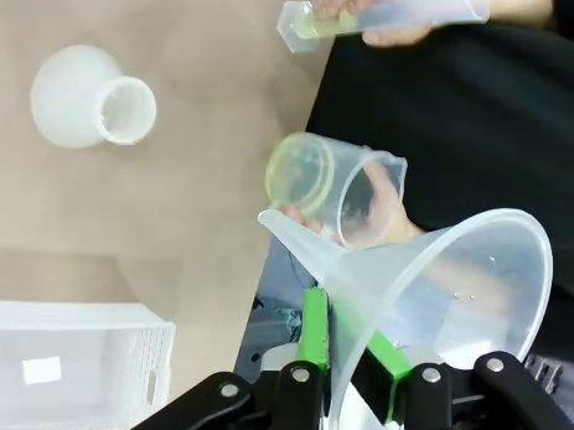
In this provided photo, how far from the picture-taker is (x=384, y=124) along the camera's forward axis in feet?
1.839

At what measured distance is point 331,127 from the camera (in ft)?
2.043

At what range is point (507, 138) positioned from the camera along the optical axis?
0.445 m

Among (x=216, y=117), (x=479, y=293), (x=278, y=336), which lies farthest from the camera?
(x=278, y=336)

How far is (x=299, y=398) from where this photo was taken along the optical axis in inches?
3.66

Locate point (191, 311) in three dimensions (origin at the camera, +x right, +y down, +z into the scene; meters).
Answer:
(-0.134, 0.134, 0.605)

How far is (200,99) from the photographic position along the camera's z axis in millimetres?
521

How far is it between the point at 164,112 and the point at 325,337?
0.434 meters

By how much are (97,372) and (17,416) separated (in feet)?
0.422

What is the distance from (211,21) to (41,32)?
0.203m

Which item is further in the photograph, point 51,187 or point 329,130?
point 329,130

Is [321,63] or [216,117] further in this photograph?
[321,63]

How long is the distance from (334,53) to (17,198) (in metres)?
0.462

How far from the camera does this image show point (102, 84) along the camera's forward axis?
0.300m

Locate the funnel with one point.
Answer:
[441,270]

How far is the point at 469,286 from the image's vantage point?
0.503ft

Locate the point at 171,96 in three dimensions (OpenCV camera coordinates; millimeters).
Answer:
(-135, -137, 495)

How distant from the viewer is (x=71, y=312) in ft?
1.482
